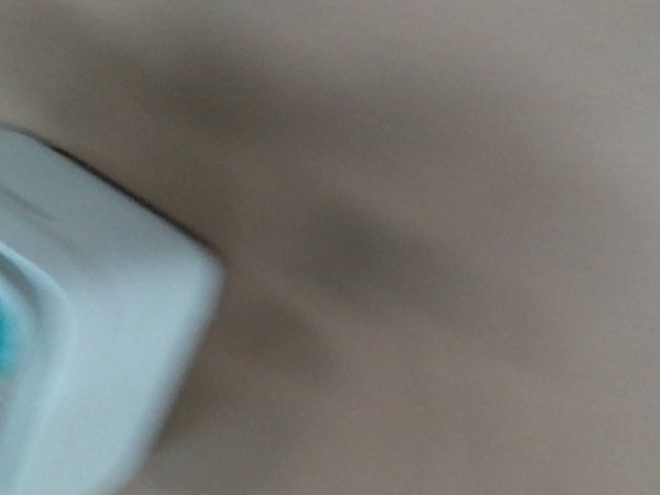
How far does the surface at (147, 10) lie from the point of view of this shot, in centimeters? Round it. 34 centimeters
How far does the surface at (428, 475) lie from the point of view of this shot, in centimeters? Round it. 31 centimeters
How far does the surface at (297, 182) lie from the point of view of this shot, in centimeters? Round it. 32 centimeters
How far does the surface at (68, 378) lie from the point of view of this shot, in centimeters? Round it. 24 centimeters
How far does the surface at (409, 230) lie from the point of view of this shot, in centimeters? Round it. 30 centimeters
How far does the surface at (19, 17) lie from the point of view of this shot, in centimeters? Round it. 37 centimeters
